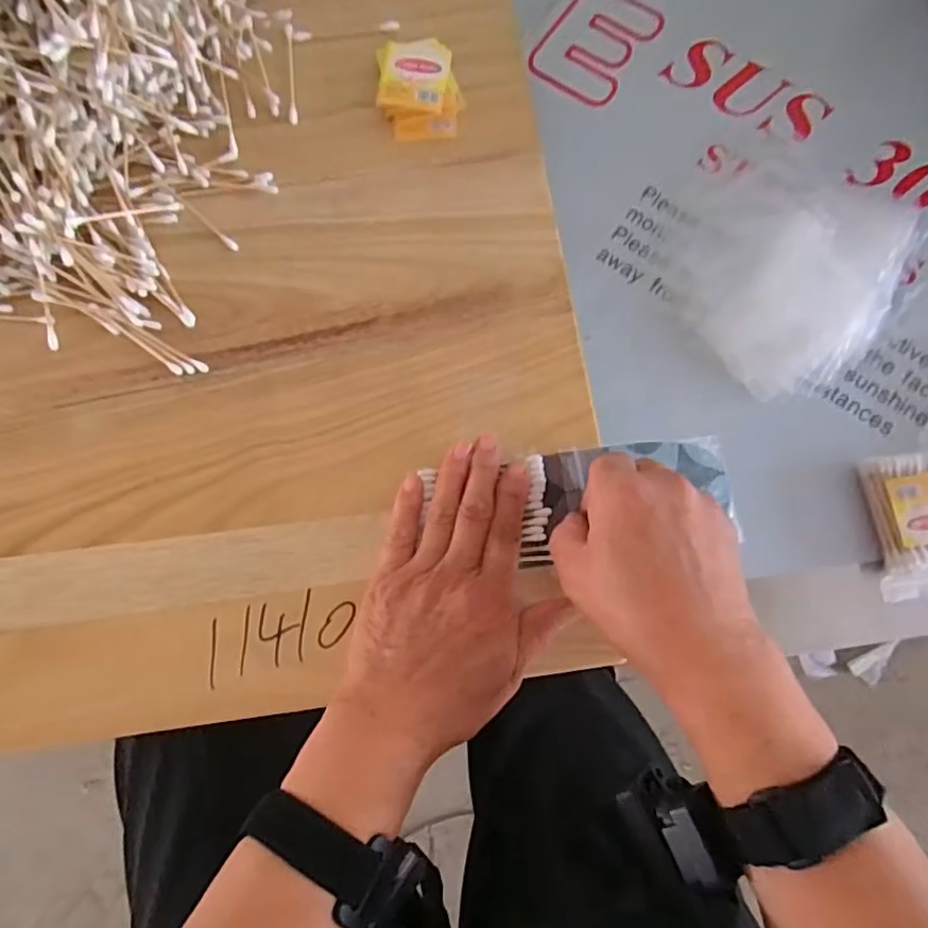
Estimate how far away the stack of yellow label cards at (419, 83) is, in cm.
39.3
